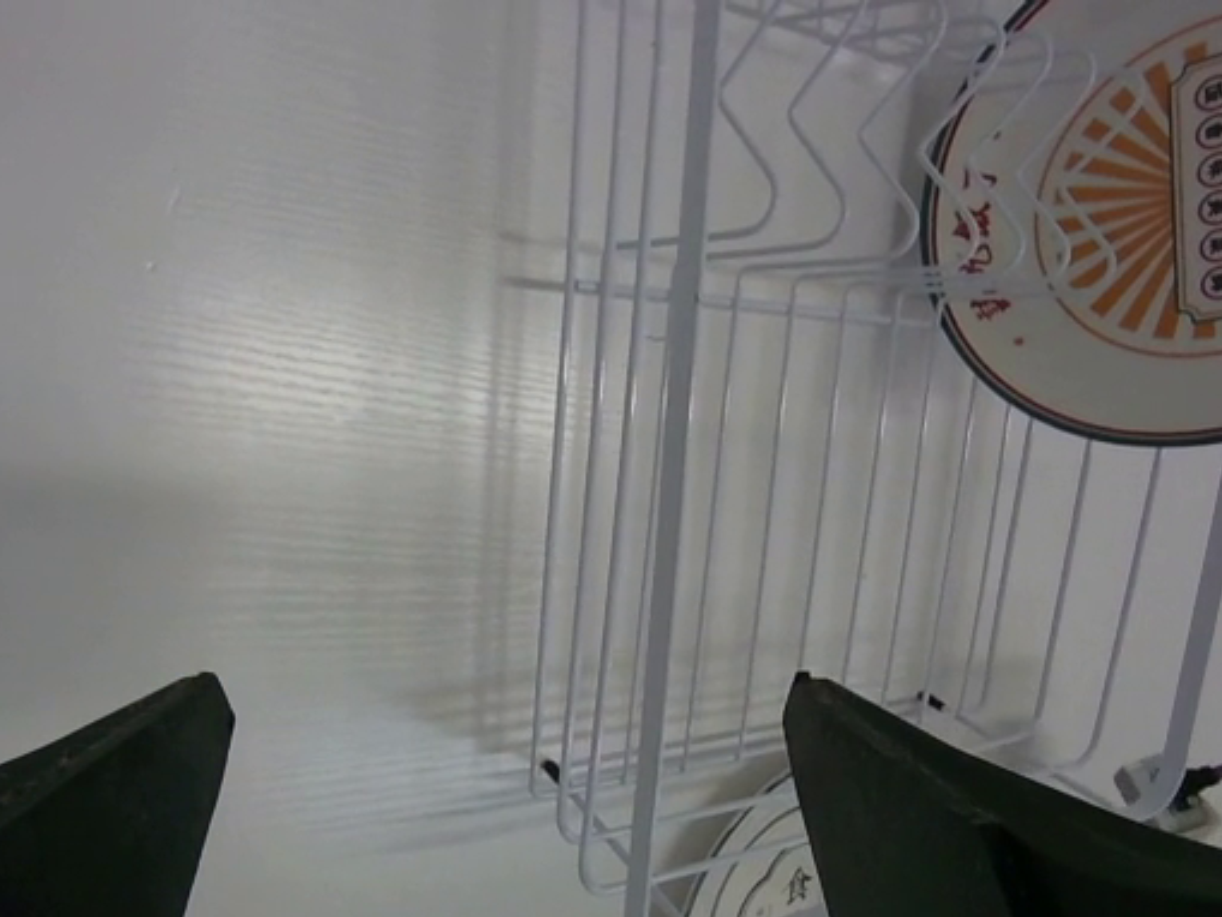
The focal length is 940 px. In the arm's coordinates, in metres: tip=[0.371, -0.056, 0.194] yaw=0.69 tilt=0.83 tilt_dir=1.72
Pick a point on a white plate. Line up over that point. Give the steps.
White plate: at (1136, 186)
Spot straight below the gripper: (243, 546)
Gap right in the image ≈ 0.332 m
Gap up in the image ≈ 0.131 m
Image right, in the arm's axes = (cos(yaw), sin(yaw)) = (cos(0.69), sin(0.69)) = (0.771, 0.637)
Image up, in the arm's axes = (-sin(yaw), cos(yaw)) = (-0.637, 0.771)
Move = gap right × image right + gap up × image up = 0.332 × (0.771, 0.637) + 0.131 × (-0.637, 0.771) = (0.173, 0.312) m
Goal = tip + move = (0.371, -0.056) + (0.173, 0.312) = (0.544, 0.256) m
Length of the move = √(0.173² + 0.312²) = 0.357 m
Lined up before the move (within 0.02 m)? 0.357 ≥ 0.02, so no
